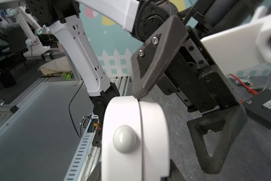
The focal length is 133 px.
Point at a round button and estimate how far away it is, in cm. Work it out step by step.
Location: (124, 138)
Opposite edges: (113, 137), (137, 140)
Size in the image = sqrt((137 - 113)^2 + (140 - 137)^2) = 24 px
Real size: about 1.3 cm
Distance from the camera = focal length * real size / size in the image = 133 * 1.3 / 24 = 7.2 cm
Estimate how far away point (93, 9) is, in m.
0.254
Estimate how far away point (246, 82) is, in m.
0.583
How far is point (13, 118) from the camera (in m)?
0.584
